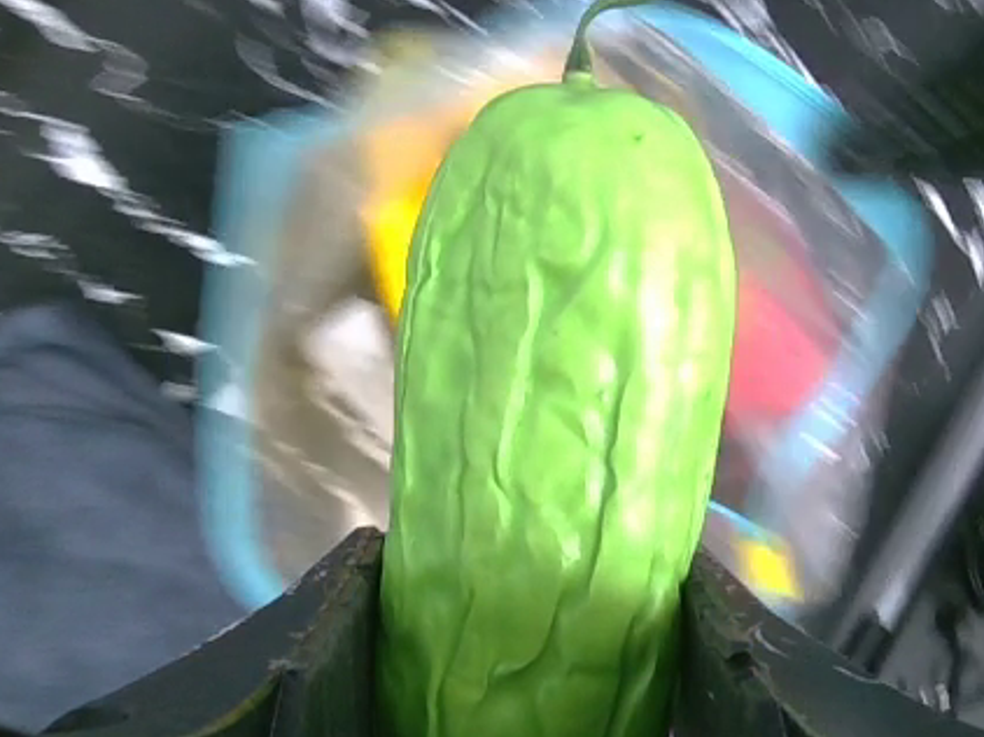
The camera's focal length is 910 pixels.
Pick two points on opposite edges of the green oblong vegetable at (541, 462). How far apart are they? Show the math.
Real span ≈ 4.1 cm
Endpoints: (395, 453), (712, 474)
Apparent span = sqrt((712 - 395)^2 + (474 - 453)^2) = 318 px
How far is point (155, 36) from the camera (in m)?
0.365
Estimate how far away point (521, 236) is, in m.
0.105
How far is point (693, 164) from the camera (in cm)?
11.3
